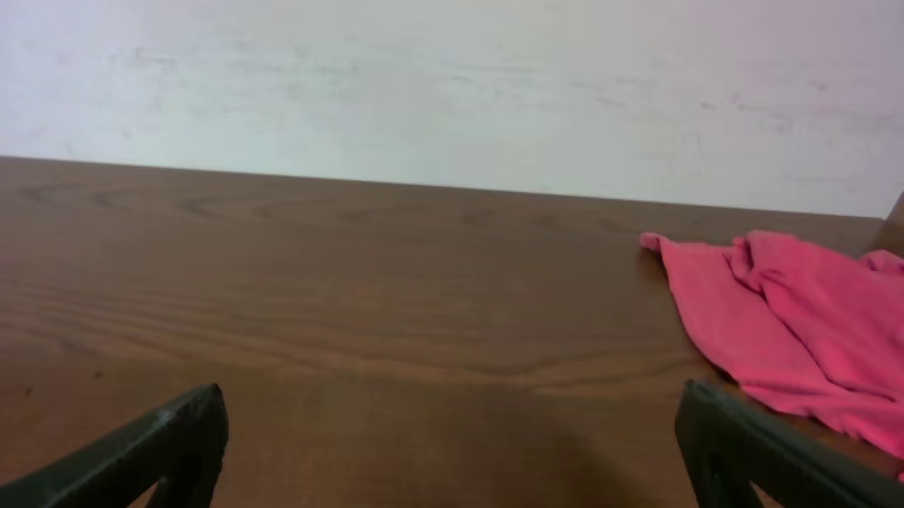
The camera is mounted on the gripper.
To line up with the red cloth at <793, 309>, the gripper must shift right.
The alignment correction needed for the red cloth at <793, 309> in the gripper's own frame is 30.7 cm right and 14.5 cm down.
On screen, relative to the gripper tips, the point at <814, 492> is lower.
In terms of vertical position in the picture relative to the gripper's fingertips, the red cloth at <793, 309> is further up.
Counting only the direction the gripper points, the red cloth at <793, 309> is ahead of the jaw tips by 27.9 cm.
